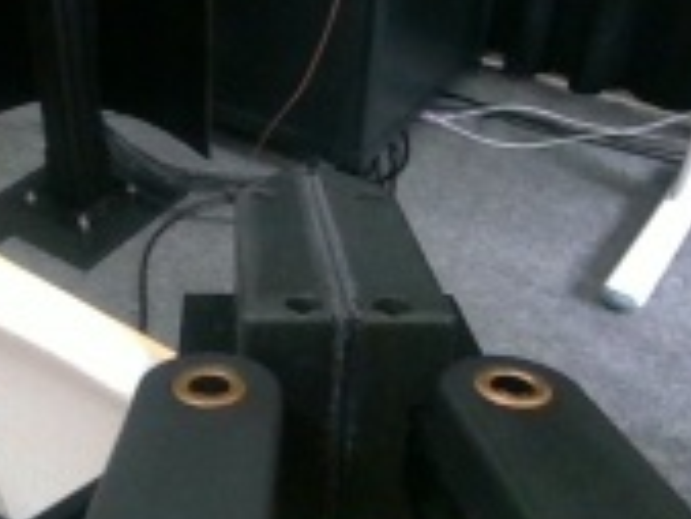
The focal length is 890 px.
Q1. In terms of distance from the camera, by what margin does point x=390, y=71 exceed point x=688, y=463?
A. 0.38 meters
B. 0.59 meters
A1. A

Q2. Say how much deeper point x=570, y=100 sits than point x=496, y=234.
A. 0.26 meters
B. 0.42 meters
A2. B

Q3. Work out how far point x=504, y=46 is from the camera's viewpoint.
A. 0.54 meters
B. 4.64 meters
C. 1.10 meters
D. 2.26 meters
A3. D

Q4. How far is point x=639, y=353 from where the picture was taken?
A. 1.52 meters
B. 0.72 meters
C. 0.34 meters
A4. A

Q5. Any idea how far point x=504, y=46 is from point x=639, y=353?
A. 0.69 meters
B. 1.00 meters
A5. B

